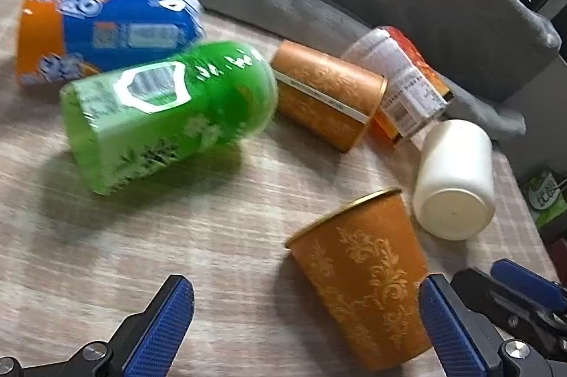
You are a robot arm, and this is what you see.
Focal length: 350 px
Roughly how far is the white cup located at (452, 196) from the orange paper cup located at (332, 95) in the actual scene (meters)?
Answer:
Estimated: 0.121m.
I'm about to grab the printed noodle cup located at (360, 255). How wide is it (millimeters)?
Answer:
Close to 58mm.
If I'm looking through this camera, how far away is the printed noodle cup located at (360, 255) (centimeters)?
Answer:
16.5cm from the camera.
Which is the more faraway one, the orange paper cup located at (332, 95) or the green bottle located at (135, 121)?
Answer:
Looks like the orange paper cup.
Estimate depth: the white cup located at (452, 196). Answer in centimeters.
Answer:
Approximately 26.0cm.
